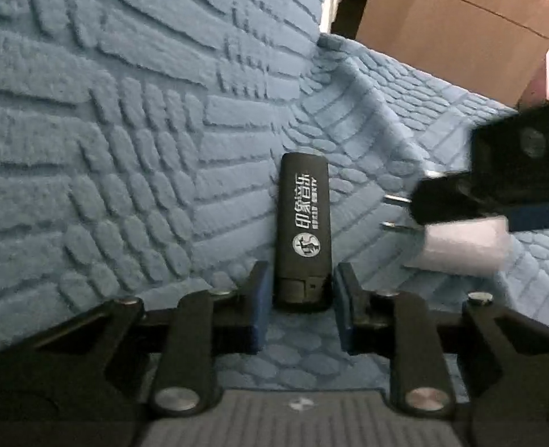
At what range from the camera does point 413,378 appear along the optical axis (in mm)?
68

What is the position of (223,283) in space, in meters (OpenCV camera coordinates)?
(-0.019, 0.023, 0.162)

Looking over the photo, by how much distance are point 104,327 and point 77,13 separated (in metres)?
0.065

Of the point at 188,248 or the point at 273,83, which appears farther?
the point at 273,83

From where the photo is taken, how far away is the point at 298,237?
18.1 cm

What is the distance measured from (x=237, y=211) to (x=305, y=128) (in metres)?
0.084

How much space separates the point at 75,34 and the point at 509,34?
0.913 metres

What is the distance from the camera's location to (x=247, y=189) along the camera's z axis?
0.596ft

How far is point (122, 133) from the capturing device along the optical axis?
0.095 metres

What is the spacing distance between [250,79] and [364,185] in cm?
8.6

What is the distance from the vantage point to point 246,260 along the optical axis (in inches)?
6.87

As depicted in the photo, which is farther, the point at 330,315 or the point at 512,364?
the point at 330,315

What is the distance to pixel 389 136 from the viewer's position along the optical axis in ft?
0.787

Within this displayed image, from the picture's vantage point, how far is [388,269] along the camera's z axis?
0.190 meters

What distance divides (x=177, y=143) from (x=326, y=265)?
0.083 m

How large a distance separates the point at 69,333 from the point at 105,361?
0.016 metres

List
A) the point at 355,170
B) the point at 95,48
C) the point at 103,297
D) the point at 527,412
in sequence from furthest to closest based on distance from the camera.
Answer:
the point at 355,170
the point at 103,297
the point at 95,48
the point at 527,412

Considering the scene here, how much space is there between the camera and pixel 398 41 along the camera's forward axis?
832 millimetres

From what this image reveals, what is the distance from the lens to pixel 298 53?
0.749 feet

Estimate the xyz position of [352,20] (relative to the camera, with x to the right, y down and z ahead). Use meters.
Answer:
(0.168, -0.441, 0.850)

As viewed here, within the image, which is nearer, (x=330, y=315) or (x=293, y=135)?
(x=330, y=315)

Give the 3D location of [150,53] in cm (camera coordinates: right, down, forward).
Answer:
(-3.1, -4.1, 9.6)

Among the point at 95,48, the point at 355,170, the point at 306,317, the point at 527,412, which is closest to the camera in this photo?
the point at 527,412
